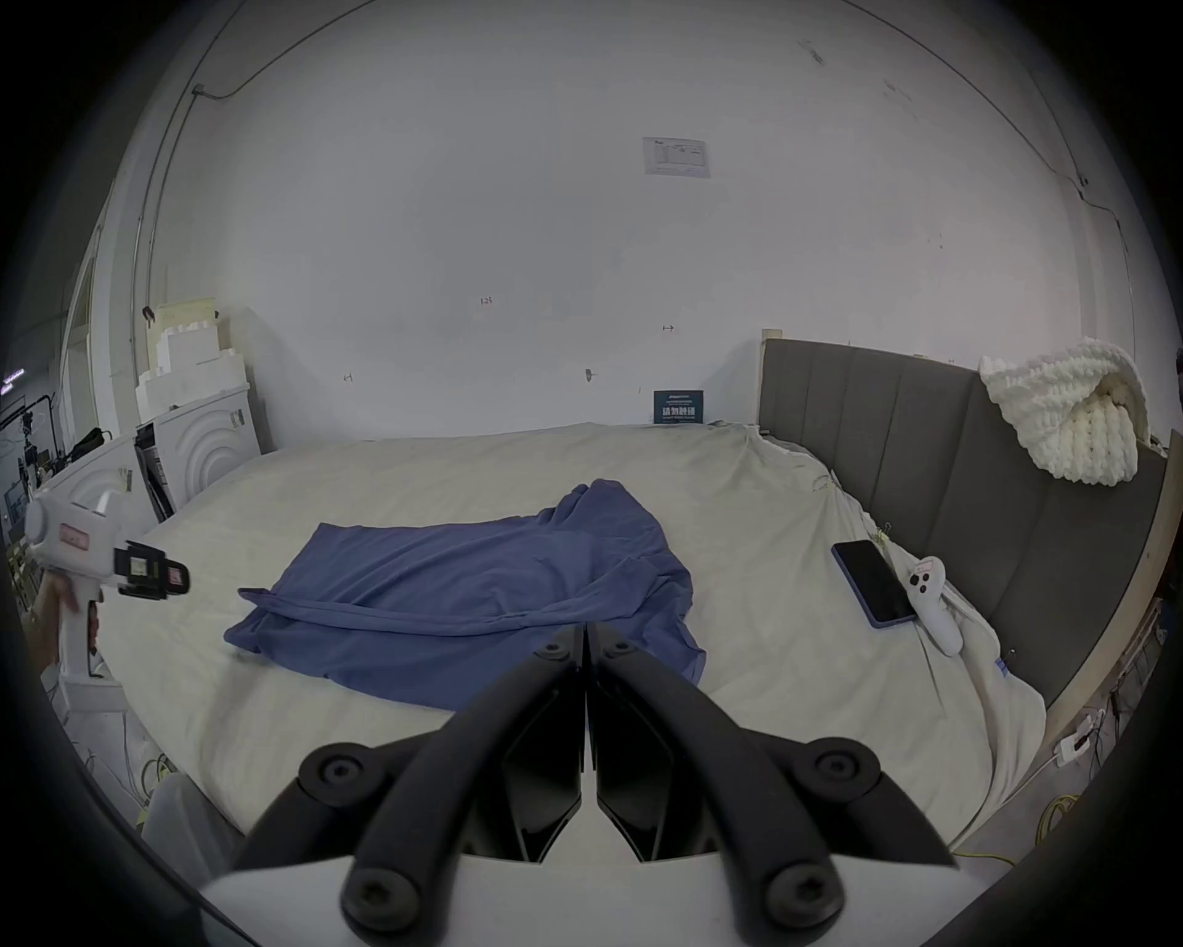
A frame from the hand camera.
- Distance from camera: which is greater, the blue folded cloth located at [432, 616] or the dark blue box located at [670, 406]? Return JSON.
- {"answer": "dark blue box"}
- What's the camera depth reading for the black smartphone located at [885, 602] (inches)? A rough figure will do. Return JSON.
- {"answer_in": 13}
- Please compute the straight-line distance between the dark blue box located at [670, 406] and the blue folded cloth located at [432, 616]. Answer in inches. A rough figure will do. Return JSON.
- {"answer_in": 40}
